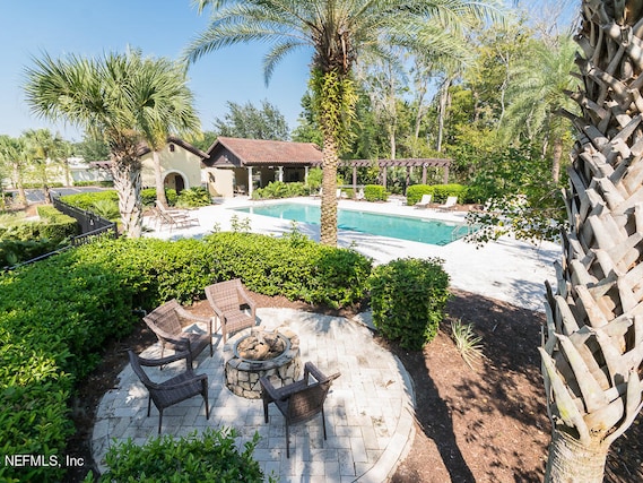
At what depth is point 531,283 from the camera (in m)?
9.53

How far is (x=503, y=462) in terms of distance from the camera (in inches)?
155

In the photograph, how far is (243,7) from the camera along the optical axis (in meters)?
8.89

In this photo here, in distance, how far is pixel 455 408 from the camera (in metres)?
4.76

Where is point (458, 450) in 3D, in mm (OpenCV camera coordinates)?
(1713, 2623, 4099)

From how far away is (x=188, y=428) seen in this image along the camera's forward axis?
4.30 meters

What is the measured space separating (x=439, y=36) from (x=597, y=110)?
8.23 m

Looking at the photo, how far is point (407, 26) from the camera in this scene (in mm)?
8583

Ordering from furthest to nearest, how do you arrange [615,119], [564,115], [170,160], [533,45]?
[170,160] → [533,45] → [564,115] → [615,119]

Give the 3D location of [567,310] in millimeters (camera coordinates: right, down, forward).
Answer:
(1173, 328, 1562)

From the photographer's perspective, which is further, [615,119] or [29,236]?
[29,236]

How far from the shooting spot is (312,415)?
13.7 feet

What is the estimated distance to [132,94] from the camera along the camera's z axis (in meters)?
8.56

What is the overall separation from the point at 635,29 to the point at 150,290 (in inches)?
307

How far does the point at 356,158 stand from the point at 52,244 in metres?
29.4

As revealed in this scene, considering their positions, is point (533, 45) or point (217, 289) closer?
point (217, 289)

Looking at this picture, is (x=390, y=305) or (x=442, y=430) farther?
(x=390, y=305)

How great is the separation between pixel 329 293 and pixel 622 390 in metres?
6.02

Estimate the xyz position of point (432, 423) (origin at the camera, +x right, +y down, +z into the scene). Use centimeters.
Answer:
(153, 252, 451)

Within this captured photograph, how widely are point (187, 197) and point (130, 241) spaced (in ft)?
59.4

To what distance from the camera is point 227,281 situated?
7472 mm

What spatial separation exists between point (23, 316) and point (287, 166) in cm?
2856

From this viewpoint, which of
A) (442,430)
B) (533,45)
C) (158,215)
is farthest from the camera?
(533,45)
